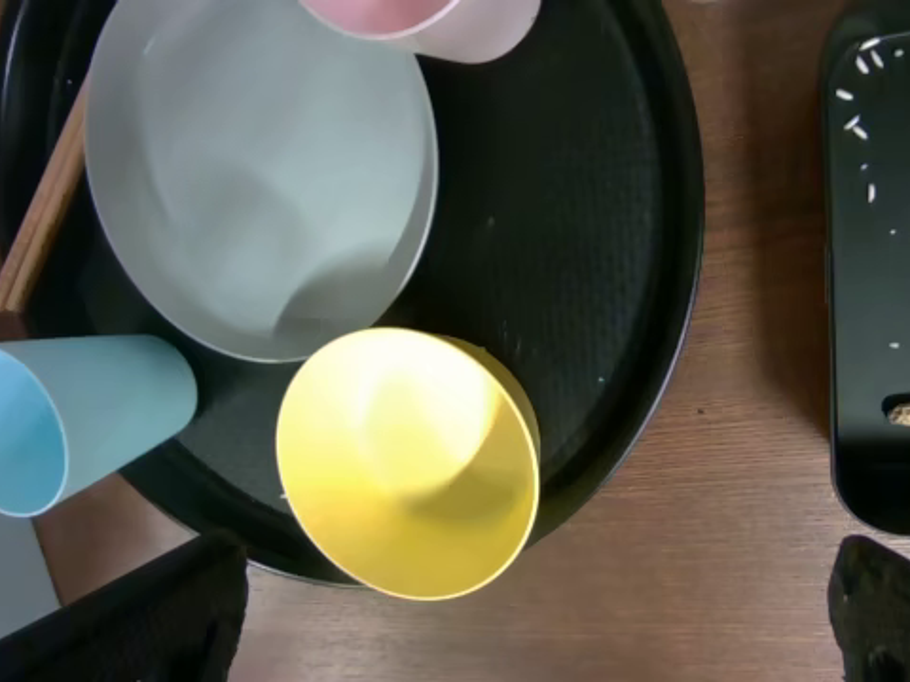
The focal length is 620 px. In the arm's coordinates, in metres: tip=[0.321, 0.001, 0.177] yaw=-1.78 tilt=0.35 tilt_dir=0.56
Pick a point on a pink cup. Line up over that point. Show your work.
Pink cup: at (467, 31)
Going straight down, the gripper lands at: (641, 350)
Gap right in the image ≈ -0.056 m
Gap up in the image ≈ 0.117 m
Image right, in the arm's axes = (cos(yaw), sin(yaw)) = (cos(-1.78), sin(-1.78)) = (-0.208, -0.978)
Image up, in the arm's axes = (-sin(yaw), cos(yaw)) = (0.978, -0.208)
Move = gap right × image right + gap up × image up = -0.056 × (-0.208, -0.978) + 0.117 × (0.978, -0.208) = (0.126, 0.030) m
Goal = tip + move = (0.321, 0.001) + (0.126, 0.030) = (0.447, 0.031) m
Distance to move = √(0.126² + 0.030²) = 0.130 m
Lined up before the move (within 0.02 m)? 0.130 ≥ 0.02, so no
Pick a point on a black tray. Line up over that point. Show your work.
Black tray: at (560, 268)
Going straight down, the gripper lands at: (641, 350)
Gap right in the image ≈ -0.037 m
Gap up in the image ≈ 0.035 m
Image right, in the arm's axes = (cos(yaw), sin(yaw)) = (cos(-1.78), sin(-1.78)) = (-0.208, -0.978)
Image up, in the arm's axes = (-sin(yaw), cos(yaw)) = (0.978, -0.208)
Move = gap right × image right + gap up × image up = -0.037 × (-0.208, -0.978) + 0.035 × (0.978, -0.208) = (0.042, 0.029) m
Goal = tip + move = (0.321, 0.001) + (0.042, 0.029) = (0.363, 0.030) m
Distance to move = √(0.042² + 0.029²) = 0.051 m
Lined up before the move (within 0.02 m)? 0.051 ≥ 0.02, so no
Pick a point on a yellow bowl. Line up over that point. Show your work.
Yellow bowl: at (408, 438)
Going straight down, the gripper lands at: (641, 350)
Gap right in the image ≈ -0.111 m
Gap up in the image ≈ -0.049 m
Image right, in the arm's axes = (cos(yaw), sin(yaw)) = (cos(-1.78), sin(-1.78)) = (-0.208, -0.978)
Image up, in the arm's axes = (-sin(yaw), cos(yaw)) = (0.978, -0.208)
Move = gap right × image right + gap up × image up = -0.111 × (-0.208, -0.978) + (-0.049) × (0.978, -0.208) = (-0.025, 0.119) m
Goal = tip + move = (0.321, 0.001) + (-0.025, 0.119) = (0.296, 0.120) m
Distance to move = √((-0.025)² + 0.119²) = 0.122 m
Lined up before the move (within 0.02 m)? 0.122 ≥ 0.02, so no
